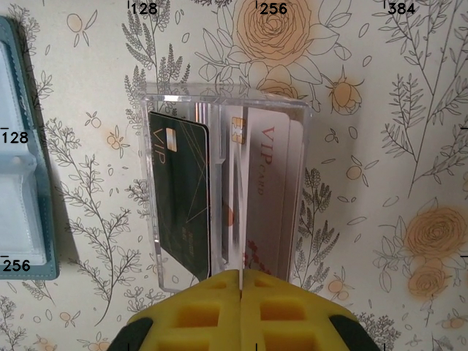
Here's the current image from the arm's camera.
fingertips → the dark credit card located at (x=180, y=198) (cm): 6.4
